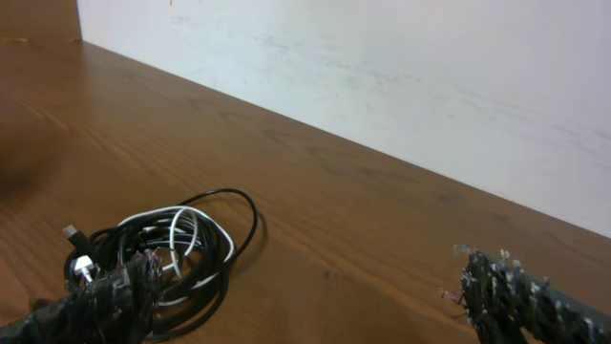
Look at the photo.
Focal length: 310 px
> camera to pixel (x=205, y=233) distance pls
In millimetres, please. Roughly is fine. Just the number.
310
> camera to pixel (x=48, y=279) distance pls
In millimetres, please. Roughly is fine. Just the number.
257
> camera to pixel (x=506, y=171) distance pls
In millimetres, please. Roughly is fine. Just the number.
538
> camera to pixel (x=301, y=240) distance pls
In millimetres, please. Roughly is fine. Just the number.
360
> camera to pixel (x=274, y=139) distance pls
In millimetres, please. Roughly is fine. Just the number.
579
